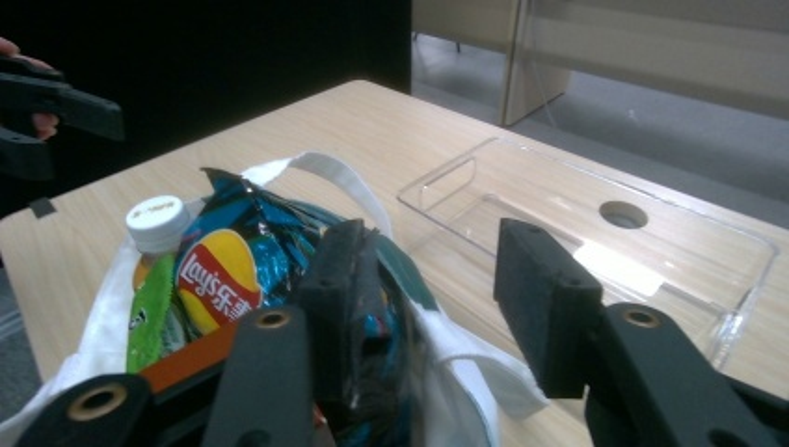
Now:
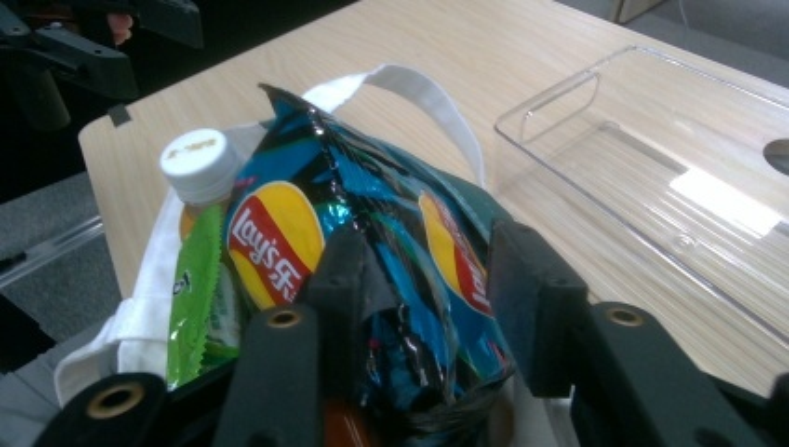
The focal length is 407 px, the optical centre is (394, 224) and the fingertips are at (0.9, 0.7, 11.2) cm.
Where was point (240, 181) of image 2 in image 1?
[188, 236]
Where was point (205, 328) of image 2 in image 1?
[159, 354]
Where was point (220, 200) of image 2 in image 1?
[171, 251]
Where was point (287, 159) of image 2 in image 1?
[226, 214]
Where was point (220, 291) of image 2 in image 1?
[170, 324]
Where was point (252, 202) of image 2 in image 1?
[198, 248]
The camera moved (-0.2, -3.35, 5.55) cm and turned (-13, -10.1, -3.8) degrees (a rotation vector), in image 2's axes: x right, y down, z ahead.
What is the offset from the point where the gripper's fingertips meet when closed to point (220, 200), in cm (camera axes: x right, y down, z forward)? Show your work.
Same point in image 1: (171, 251)
Lens distortion: small
Corrected for the turn = (171, 251) rotated by (13, 10.1, 3.8) degrees = (256, 148)
Disparity in y = 148 - 200 = -52 px
Pixels from centre = 148 - 224 = -76 px
Depth = (focal length * move down - pixels from centre * move ahead) / disparity = (407 * (-3.35) - (-76) * 5.55) / (-52) = (-1363.45 - (-421.8)) / (-52) = -941.65 / (-52) = 18.1 cm
Right of the camera = (x - centre x) * depth / focal length = (220 - 394) * 18.1 / 407 = -7.7 cm
Down from the camera = (y - centre y) * depth / focal length = (200 - 224) * 18.1 / 407 = -1.1 cm
Offset = (right, down, depth) - fingertips = (-7.7, -1.1, 18.1) - (0.9, 0.7, 11.2) = (-8.6, -1.8, 6.9) cm
Between the fingers? no
